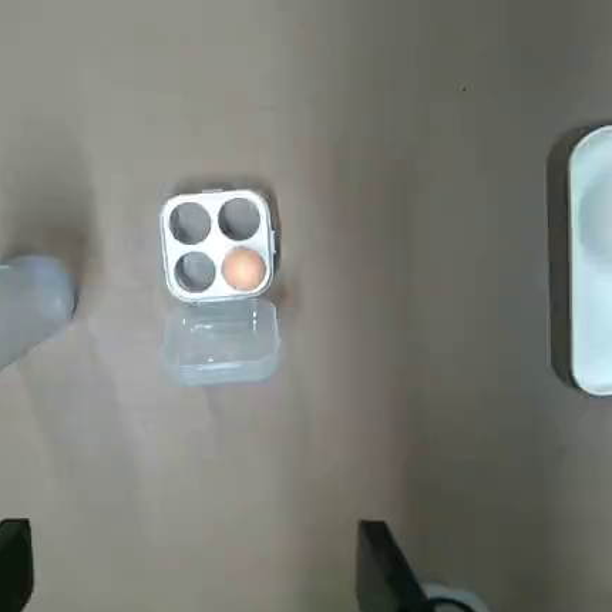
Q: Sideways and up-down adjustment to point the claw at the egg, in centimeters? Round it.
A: right by 2 centimeters; up by 8 centimeters
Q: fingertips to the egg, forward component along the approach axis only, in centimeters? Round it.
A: 37 centimeters
